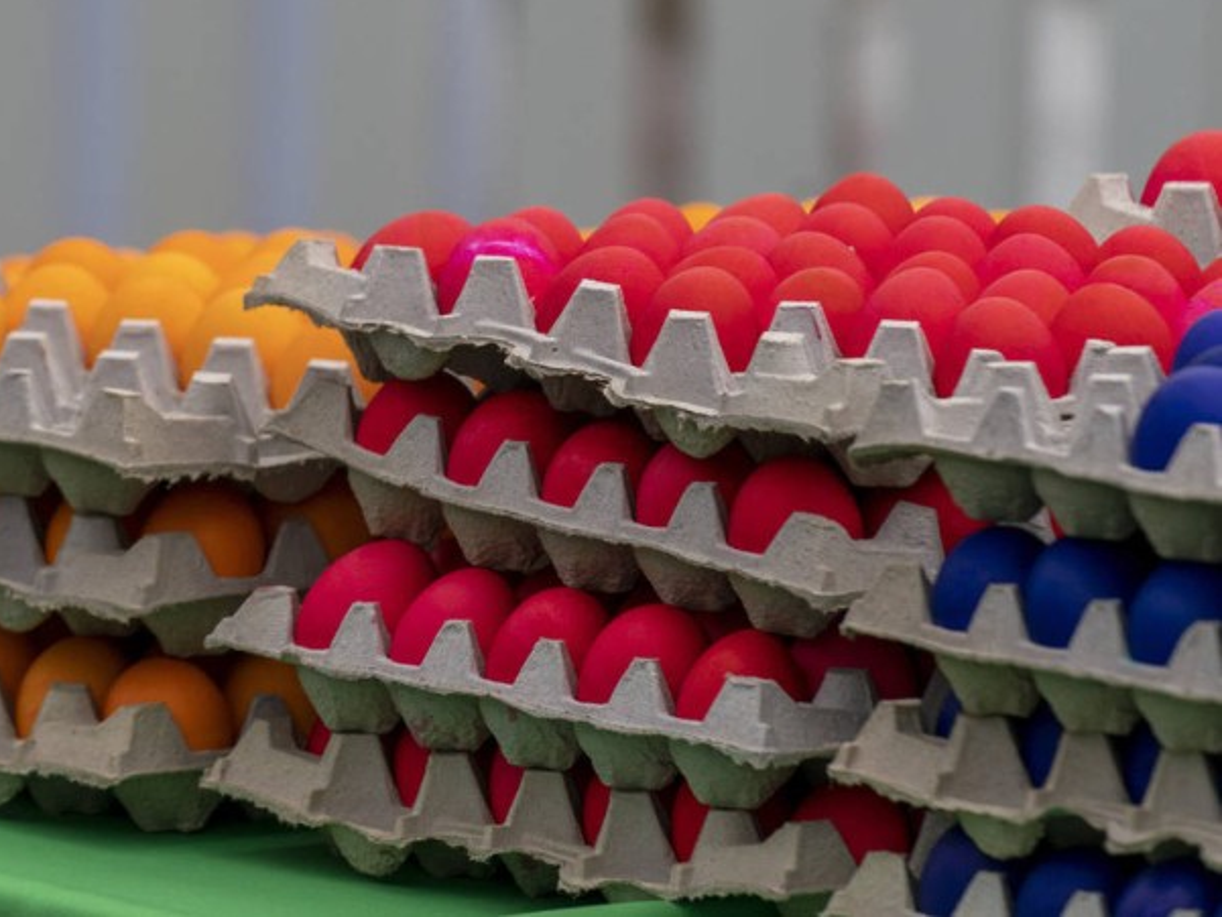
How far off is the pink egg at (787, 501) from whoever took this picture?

125 cm.

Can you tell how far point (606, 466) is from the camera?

129 cm.

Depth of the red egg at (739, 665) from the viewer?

125 cm.

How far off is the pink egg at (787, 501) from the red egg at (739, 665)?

6 cm.

